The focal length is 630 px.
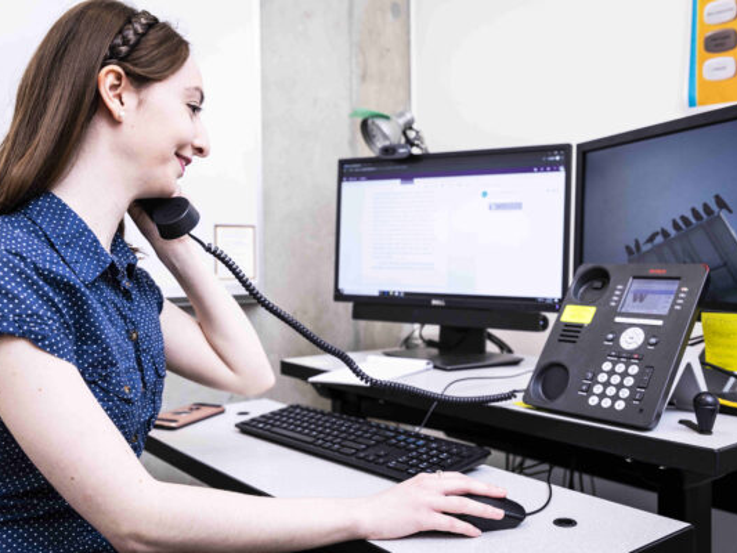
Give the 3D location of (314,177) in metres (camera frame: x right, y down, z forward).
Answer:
(-0.16, -0.30, 1.89)

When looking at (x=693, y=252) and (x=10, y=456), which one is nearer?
(x=10, y=456)

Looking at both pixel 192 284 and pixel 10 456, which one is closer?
pixel 10 456

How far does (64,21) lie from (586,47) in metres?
1.31

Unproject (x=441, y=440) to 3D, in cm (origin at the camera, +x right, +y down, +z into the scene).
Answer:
(12, 26, 100)

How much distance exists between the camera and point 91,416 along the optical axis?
67 cm

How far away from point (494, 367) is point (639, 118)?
734mm

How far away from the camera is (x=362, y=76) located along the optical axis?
2005mm

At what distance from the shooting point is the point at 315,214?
191 centimetres

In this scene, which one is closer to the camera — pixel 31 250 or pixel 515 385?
pixel 31 250

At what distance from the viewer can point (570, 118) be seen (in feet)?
5.62

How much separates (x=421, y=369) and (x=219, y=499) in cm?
76

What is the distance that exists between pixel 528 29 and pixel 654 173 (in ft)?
2.76

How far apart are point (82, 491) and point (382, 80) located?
5.55ft

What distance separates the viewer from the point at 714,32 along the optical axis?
1399 millimetres

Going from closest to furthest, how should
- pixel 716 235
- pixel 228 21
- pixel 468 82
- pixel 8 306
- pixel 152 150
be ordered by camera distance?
pixel 8 306, pixel 152 150, pixel 716 235, pixel 228 21, pixel 468 82

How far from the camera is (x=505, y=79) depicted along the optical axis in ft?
6.14

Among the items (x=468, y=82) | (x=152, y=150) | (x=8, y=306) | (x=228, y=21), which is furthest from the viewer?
(x=468, y=82)

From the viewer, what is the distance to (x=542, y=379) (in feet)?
3.37

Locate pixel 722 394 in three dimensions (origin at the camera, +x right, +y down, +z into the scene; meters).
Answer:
(0.60, 0.20, 1.04)

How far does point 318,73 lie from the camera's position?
1.89m

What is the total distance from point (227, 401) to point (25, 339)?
1.09 meters

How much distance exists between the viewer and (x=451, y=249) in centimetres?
152
